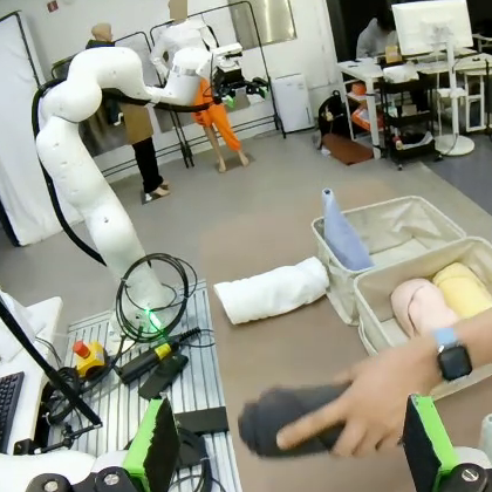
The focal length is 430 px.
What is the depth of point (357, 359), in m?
0.782
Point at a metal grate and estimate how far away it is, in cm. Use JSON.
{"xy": [196, 391], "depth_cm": 97.6}
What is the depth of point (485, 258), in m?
0.766
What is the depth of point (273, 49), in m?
3.859
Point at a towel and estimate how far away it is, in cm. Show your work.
Position in the image: (277, 292)
Edge pixels: (222, 306), (327, 277)
Span in pixels = √((327 - 222)² + (306 - 277)²) = 109 px
Real span ≈ 22.9 cm
Distance from the camera = focal length × real span / span in pixels = 430 × 22.9 / 109 = 90.3 cm
